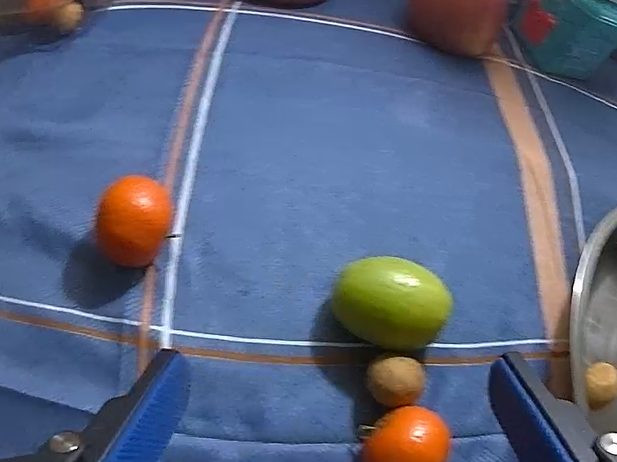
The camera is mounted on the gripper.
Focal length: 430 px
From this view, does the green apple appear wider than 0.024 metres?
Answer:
Yes
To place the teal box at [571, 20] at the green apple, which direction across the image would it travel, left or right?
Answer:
left
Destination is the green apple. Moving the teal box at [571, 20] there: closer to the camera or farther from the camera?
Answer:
closer
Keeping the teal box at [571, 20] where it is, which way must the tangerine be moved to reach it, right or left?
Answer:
right
